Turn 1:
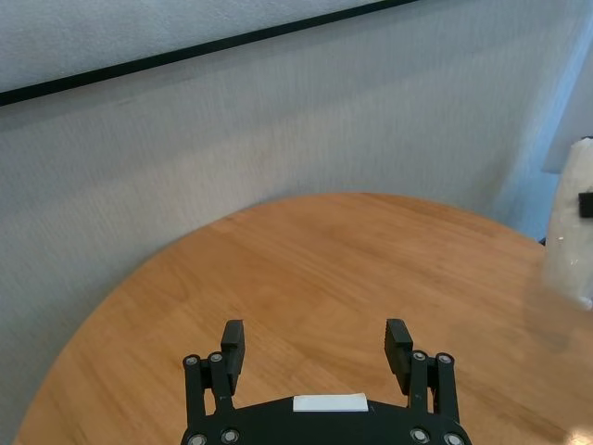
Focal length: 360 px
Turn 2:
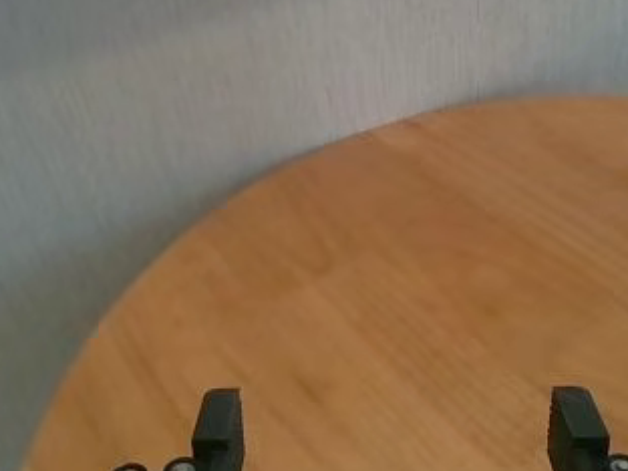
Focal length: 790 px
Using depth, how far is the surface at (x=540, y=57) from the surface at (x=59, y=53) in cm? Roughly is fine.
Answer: They're about 36 cm apart.
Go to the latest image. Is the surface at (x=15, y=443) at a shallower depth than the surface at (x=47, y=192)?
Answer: no
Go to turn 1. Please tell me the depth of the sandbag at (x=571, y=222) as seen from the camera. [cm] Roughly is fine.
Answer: It's about 27 cm away.
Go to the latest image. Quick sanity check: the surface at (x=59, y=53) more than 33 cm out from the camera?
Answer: yes
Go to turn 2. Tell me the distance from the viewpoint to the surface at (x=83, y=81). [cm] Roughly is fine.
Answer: Roughly 50 cm.
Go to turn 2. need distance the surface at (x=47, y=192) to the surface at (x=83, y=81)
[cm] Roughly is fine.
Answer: 9 cm
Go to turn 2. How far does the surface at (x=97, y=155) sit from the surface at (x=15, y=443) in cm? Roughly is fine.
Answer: Close to 28 cm.
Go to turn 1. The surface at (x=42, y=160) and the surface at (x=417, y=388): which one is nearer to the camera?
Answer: Should be the surface at (x=417, y=388).
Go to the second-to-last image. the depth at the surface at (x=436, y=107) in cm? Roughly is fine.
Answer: 73 cm or so.
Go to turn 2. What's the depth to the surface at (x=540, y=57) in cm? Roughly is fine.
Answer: Roughly 61 cm.
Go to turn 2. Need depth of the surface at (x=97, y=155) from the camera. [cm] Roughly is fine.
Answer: 54 cm from the camera.
